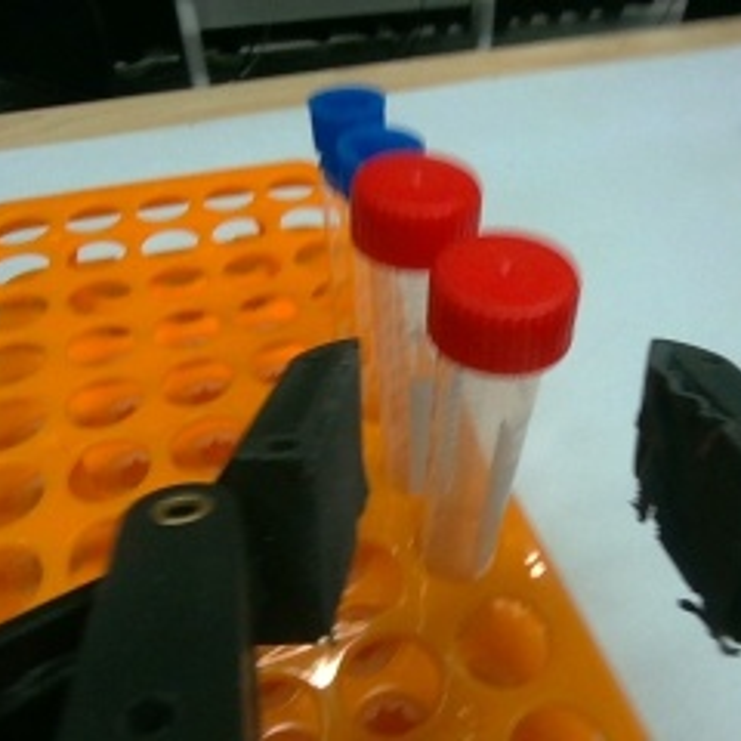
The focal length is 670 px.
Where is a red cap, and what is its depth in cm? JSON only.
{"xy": [501, 285], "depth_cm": 8.9}
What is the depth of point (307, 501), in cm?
7.4
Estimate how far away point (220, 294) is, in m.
0.20
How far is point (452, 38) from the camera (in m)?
2.17
